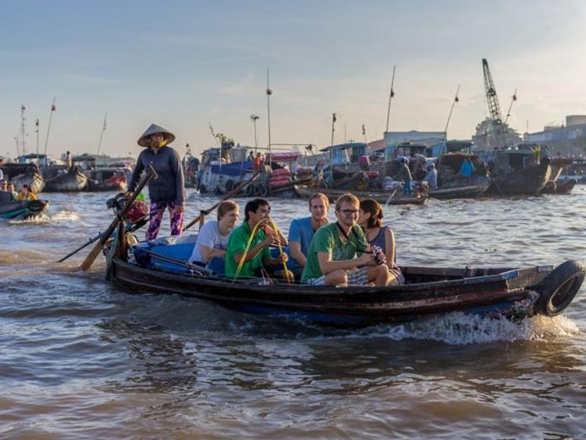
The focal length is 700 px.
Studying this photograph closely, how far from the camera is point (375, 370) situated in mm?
5750

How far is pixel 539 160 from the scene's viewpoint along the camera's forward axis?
3566 centimetres

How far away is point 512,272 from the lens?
20.3ft

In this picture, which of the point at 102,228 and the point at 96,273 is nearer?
the point at 96,273

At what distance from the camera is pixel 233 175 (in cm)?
3795

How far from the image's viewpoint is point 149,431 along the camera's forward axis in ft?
14.7

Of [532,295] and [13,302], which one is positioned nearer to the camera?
[532,295]

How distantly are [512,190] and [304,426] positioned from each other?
31.0 m

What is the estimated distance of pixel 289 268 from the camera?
7927 millimetres

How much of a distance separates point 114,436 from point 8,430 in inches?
28.2

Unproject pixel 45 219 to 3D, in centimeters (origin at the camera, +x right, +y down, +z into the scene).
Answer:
(-756, -3, 2149)

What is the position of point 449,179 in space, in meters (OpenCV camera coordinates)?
(7.66, -1.99, 34.25)

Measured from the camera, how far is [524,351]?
6.18m

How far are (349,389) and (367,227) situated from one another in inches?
79.1

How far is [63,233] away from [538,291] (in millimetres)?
14881

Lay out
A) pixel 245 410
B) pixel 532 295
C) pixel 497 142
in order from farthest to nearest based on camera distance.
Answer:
pixel 497 142 → pixel 532 295 → pixel 245 410

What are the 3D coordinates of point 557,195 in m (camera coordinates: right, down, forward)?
(13.30, -1.23, 35.02)

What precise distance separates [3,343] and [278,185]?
27496 millimetres

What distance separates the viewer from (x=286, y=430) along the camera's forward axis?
449 cm

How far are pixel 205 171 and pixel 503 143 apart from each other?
33827 mm

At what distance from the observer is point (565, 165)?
37535 mm

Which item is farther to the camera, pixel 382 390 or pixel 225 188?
pixel 225 188

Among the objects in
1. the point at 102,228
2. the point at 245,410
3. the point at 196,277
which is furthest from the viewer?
the point at 102,228
